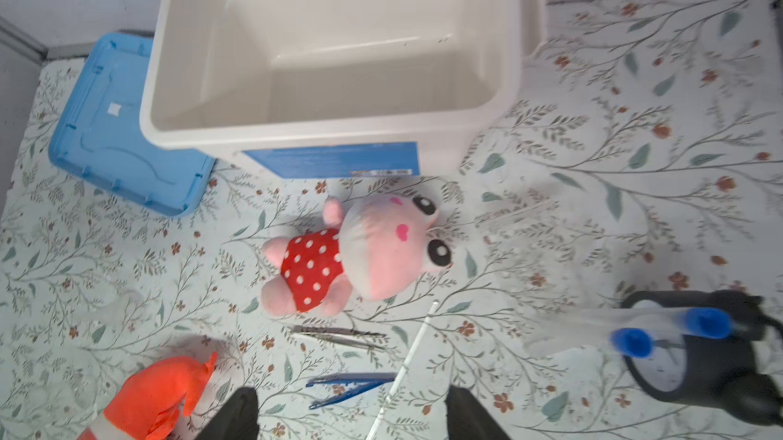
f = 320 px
In this photo, with respect to the pink plush doll near [354, 253], does the black alarm clock near [715, 366] appear left or right?
Answer: right
Up or down in the image: which way must the pink plush doll near [354, 253] move to reach the black alarm clock near [715, 366]?
Answer: down
